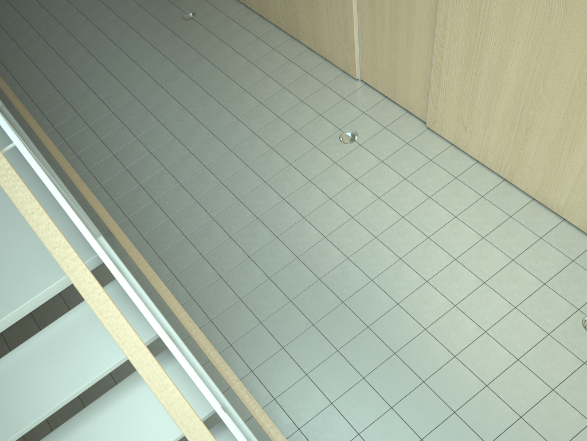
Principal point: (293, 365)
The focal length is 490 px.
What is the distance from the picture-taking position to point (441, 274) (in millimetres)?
4091

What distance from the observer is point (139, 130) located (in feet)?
18.1

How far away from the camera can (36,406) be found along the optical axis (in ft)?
8.26

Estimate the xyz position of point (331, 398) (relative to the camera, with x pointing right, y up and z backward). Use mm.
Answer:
(297, -246, -3794)

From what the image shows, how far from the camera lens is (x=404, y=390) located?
12.2ft

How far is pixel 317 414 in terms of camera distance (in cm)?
376

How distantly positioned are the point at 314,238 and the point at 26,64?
5075 millimetres

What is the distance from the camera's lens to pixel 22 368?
2.63 metres

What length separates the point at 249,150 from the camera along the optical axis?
5.09m

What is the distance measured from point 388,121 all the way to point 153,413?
3.99m

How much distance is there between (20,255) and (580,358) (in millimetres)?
3815

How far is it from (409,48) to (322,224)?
1.73 meters

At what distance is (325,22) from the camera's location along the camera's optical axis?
5073 millimetres

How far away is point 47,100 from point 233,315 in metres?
4.20

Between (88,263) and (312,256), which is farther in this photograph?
(312,256)

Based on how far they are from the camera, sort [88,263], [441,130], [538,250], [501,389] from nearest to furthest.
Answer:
[88,263] < [501,389] < [538,250] < [441,130]

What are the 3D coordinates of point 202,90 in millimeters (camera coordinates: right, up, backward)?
(-1056, 3182, -5623)

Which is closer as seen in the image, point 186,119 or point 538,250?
point 538,250

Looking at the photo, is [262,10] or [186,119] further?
[262,10]

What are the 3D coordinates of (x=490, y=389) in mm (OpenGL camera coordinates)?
(1468, -171, -3620)

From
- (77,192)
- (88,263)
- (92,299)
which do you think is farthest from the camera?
(77,192)

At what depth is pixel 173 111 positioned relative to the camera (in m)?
5.55

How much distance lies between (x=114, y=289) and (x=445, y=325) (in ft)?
8.21
